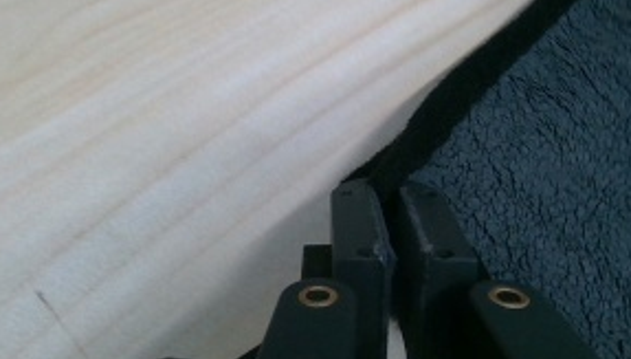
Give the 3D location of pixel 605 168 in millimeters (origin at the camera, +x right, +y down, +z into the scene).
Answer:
(73, -3, 116)

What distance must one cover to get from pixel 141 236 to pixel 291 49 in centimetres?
6.8

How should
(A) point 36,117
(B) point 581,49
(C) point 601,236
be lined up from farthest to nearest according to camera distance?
(B) point 581,49
(A) point 36,117
(C) point 601,236

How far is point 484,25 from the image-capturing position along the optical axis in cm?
15.6

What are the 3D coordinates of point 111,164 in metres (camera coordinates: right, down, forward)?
(-0.051, -0.004, 0.121)

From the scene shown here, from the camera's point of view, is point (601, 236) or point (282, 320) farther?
point (601, 236)

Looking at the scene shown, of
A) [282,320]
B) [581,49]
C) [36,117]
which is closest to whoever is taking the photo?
[282,320]

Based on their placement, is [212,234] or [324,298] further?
[212,234]

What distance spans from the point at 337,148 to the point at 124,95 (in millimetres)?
59

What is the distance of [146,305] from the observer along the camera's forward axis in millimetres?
107

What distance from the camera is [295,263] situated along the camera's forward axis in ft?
0.375

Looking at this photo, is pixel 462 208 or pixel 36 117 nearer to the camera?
pixel 462 208

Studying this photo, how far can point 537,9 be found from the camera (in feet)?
0.510

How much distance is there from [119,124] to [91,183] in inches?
0.69

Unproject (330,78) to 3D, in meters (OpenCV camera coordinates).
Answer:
(0.005, -0.029, 0.140)

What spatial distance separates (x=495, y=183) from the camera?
0.354 feet

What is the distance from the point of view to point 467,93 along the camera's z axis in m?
0.127

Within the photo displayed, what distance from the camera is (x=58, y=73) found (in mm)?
131

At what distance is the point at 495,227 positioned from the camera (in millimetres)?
101

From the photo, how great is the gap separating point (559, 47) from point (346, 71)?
0.068 m

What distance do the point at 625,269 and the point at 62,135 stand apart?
0.136 metres

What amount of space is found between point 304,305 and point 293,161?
62 mm

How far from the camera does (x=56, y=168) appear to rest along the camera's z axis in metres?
0.119
